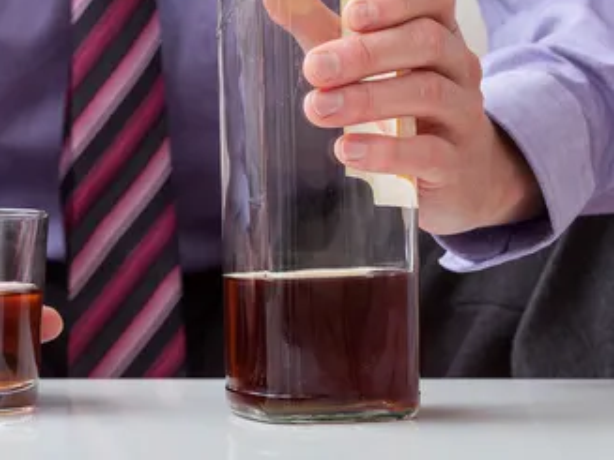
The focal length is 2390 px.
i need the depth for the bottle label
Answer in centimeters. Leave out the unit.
94.2

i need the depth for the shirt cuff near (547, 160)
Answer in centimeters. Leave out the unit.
108.4

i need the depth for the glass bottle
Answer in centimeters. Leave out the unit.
93.9

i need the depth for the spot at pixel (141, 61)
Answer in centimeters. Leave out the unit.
130.4

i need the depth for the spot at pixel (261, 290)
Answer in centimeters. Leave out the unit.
93.5

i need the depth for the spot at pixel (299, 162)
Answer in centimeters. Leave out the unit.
93.7

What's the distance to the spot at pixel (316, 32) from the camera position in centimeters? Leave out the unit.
93.6

